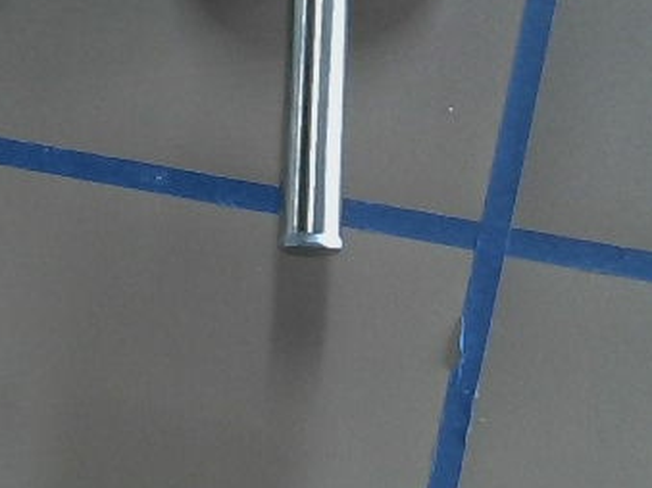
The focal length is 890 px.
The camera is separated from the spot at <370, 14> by 31.6 cm.
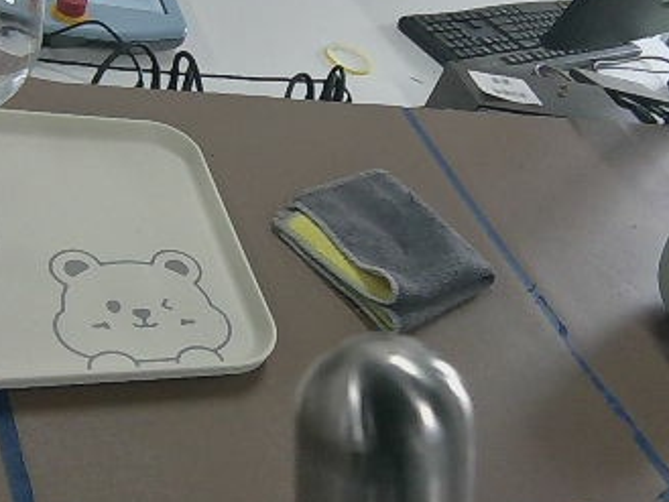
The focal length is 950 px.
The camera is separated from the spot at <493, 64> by 119.2 cm.
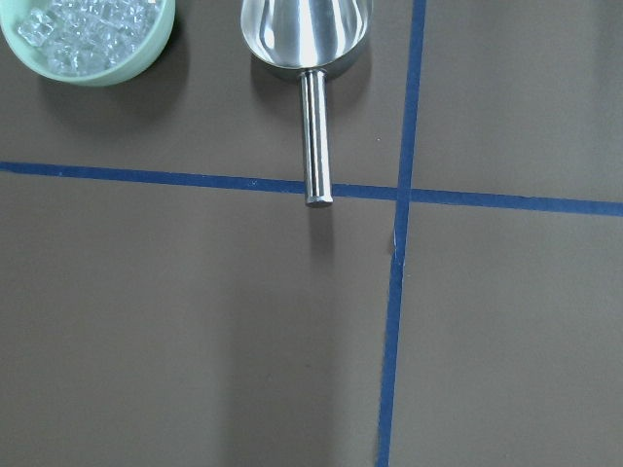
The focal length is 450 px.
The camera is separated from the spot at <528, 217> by 33.2 cm.
